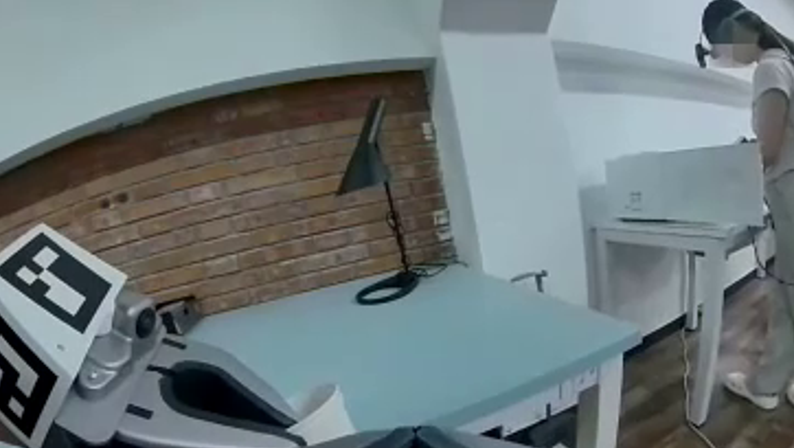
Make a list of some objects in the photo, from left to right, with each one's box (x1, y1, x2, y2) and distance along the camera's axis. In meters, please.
1. black desk lamp: [338, 99, 419, 305], 0.790 m
2. white box: [605, 143, 763, 226], 0.857 m

